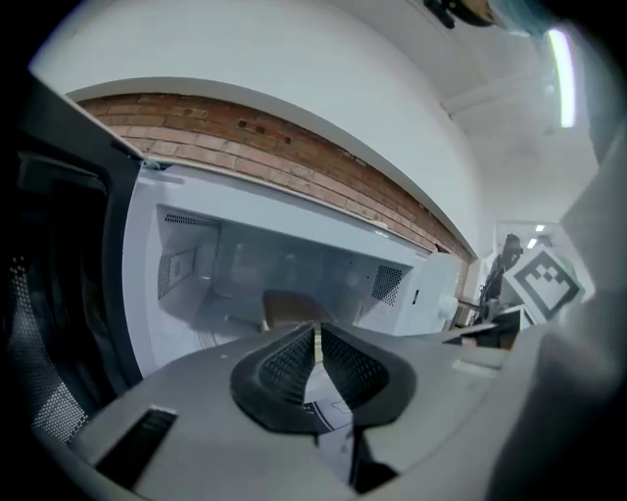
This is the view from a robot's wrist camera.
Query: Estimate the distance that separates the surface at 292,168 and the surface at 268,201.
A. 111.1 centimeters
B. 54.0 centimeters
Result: B
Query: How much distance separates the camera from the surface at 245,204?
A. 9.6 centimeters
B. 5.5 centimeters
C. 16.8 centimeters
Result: A
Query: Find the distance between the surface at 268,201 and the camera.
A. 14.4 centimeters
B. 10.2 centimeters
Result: B
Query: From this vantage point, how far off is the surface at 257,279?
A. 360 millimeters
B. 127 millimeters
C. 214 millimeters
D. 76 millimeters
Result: A
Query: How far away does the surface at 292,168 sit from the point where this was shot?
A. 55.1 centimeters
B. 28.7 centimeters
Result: A
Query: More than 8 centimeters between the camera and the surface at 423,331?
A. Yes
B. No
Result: A
